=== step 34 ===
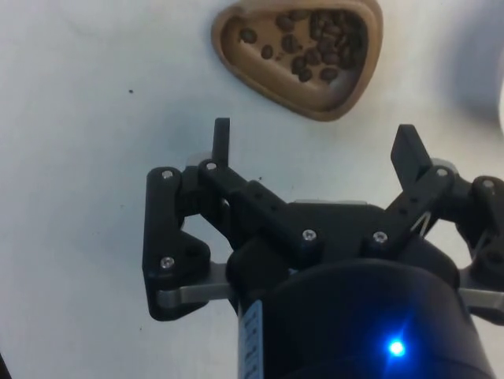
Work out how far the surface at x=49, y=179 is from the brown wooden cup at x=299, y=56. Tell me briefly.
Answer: approx 21.4cm
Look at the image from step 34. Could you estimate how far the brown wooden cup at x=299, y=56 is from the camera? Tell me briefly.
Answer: 29.3cm, roughly.
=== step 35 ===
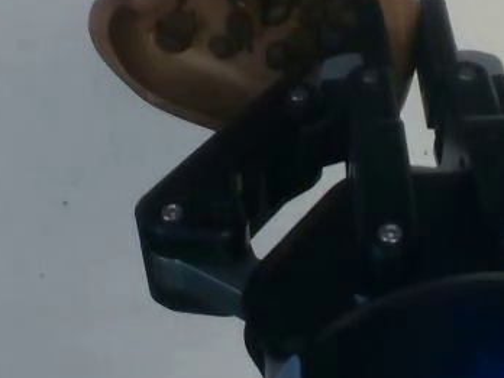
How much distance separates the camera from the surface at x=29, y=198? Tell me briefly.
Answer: 60.3cm.
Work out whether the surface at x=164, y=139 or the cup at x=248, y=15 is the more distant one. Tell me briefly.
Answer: I think the surface at x=164, y=139.
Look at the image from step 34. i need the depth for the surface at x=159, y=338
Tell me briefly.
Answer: The depth is 47.7cm.
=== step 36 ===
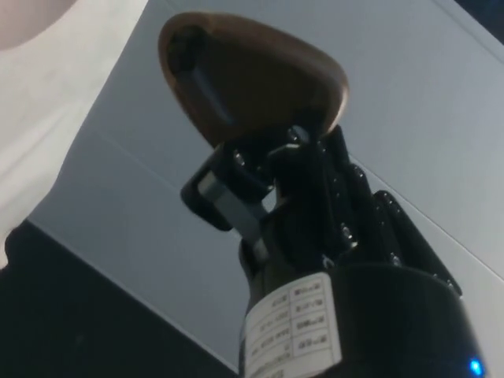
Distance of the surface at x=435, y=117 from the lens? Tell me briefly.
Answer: Close to 110.2cm.
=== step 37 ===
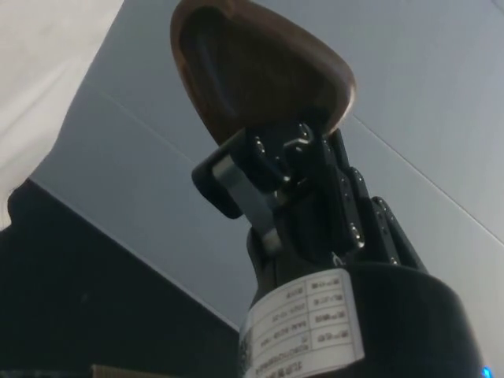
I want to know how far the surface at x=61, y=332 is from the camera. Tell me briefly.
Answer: Its depth is about 138.5cm.
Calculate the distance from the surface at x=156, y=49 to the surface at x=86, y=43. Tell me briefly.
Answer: Looks like 56.1cm.
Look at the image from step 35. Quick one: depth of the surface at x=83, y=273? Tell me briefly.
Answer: About 63.8cm.
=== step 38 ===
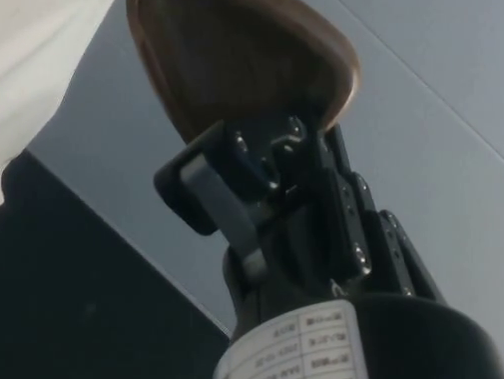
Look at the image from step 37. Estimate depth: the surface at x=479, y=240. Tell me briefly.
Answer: The depth is 122.6cm.
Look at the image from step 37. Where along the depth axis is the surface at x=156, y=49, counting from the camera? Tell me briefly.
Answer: Somewhere near 112.0cm.
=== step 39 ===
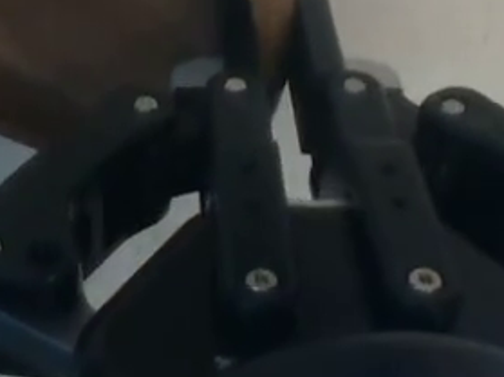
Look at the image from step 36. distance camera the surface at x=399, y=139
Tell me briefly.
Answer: It's 114.4cm away.
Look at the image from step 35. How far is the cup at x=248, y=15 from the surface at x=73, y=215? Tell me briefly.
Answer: 42.1cm
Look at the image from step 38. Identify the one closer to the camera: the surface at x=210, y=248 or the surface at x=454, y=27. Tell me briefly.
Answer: the surface at x=454, y=27
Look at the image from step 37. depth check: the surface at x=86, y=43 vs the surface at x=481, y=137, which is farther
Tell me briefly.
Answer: The surface at x=481, y=137 is deeper.
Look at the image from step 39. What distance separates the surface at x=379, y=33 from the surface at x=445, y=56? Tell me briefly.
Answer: That's roughly 2.3cm.
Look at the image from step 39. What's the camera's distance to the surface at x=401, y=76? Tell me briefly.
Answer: Maybe 33.5cm.
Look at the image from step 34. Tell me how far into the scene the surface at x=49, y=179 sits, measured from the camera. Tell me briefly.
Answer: Roughly 37.1cm from the viewpoint.
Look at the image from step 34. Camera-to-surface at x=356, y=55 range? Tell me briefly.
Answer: Close to 28.4cm.
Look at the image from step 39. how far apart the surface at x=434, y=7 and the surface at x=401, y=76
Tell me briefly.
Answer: 2.4cm
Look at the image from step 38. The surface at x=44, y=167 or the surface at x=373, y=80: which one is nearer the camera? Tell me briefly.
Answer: Closer: the surface at x=373, y=80
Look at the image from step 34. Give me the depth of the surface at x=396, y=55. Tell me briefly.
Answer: Approximately 29.4cm.
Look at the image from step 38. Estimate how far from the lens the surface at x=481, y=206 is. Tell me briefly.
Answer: It's roughly 126.0cm from the lens.
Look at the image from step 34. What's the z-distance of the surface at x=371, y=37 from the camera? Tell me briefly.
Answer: It's 26.3cm away.
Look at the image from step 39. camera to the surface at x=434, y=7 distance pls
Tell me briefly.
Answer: Approximately 32.0cm.
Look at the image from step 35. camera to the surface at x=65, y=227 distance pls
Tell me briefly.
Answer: It's 61.5cm away.
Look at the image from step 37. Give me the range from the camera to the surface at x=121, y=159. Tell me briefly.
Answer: About 129.5cm.
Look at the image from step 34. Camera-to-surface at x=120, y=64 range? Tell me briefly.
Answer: Around 31.1cm.
